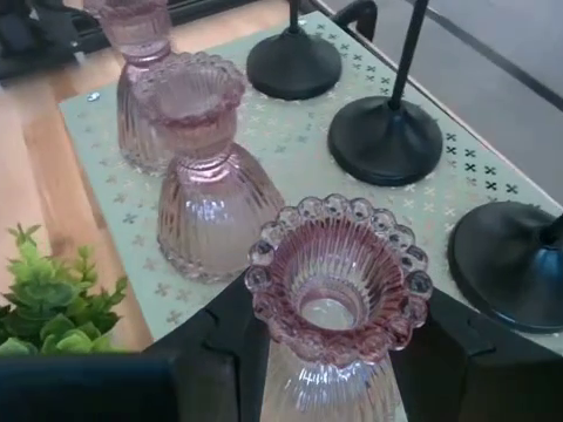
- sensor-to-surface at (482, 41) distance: 70 inches
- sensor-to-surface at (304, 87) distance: 9 inches
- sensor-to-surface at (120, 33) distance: 6 inches
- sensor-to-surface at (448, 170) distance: 8 inches
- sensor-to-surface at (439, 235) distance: 8 inches
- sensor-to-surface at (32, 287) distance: 7 inches
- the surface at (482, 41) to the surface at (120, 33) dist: 81 inches
